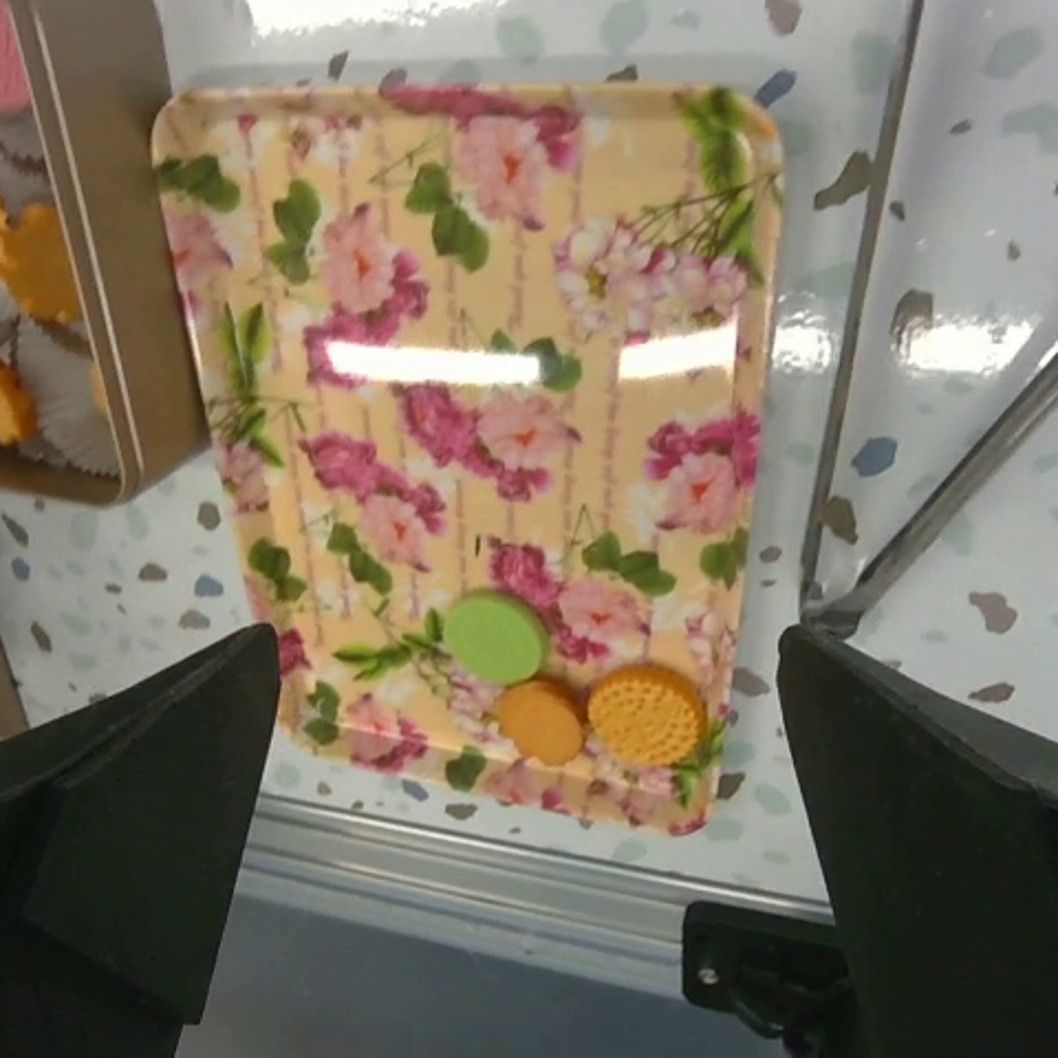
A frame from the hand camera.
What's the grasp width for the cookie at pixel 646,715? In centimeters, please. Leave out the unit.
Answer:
4.6
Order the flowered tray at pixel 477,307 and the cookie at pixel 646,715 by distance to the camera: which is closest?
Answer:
flowered tray
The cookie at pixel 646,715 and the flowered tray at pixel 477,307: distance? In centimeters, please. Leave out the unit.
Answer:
17.4
